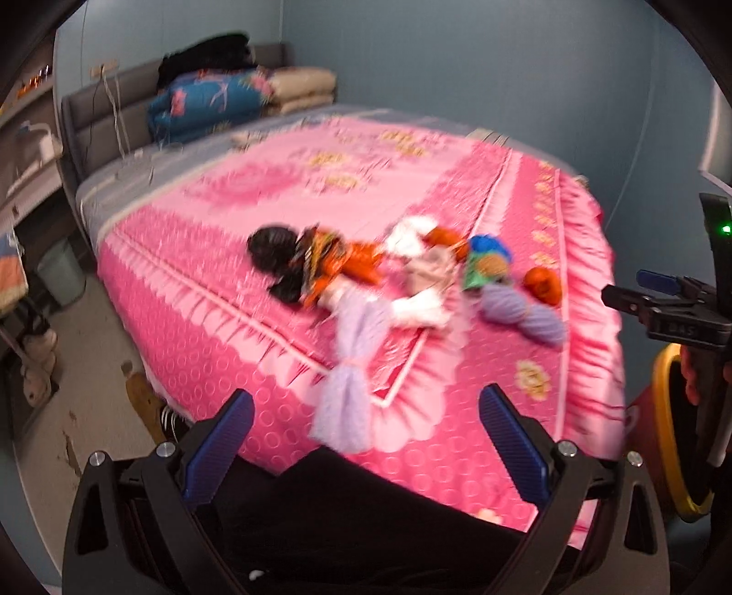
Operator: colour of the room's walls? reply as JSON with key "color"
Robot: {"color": "blue"}
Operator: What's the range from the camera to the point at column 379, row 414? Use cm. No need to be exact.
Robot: approximately 24 cm
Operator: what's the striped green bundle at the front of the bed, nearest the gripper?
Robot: It's lavender, not striped green; looks like tied cloth.
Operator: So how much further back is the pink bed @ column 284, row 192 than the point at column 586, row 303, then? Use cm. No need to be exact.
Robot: approximately 19 cm
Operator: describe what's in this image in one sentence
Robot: A gripper's view of a bedroom, with bundled plastic bags and a tied lavender cloth lying on a bed with a pink patterned cover.
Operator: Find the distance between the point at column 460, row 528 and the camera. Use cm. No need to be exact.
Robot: approximately 16 cm
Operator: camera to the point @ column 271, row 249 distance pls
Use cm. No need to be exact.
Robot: approximately 33 cm
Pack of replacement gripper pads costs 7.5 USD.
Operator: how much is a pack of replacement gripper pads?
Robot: 7.5 USD
